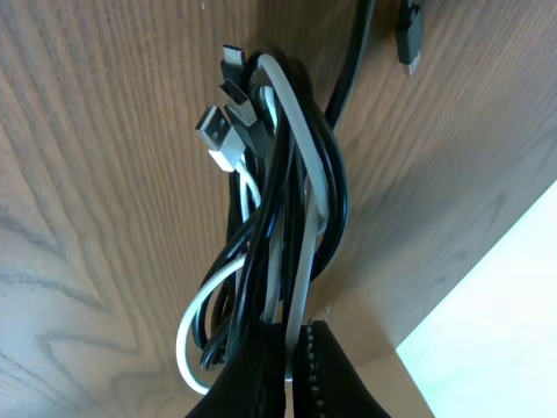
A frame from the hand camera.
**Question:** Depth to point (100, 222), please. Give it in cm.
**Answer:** 21.9 centimeters.

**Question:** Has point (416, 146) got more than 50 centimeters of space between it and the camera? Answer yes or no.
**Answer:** No.

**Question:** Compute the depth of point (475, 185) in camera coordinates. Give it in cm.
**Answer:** 37.8 centimeters.

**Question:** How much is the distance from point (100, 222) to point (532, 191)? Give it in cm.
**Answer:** 48.3 centimeters.

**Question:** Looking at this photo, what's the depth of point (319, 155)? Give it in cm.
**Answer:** 9.3 centimeters.

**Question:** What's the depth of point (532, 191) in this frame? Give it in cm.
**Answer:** 45.8 centimeters.

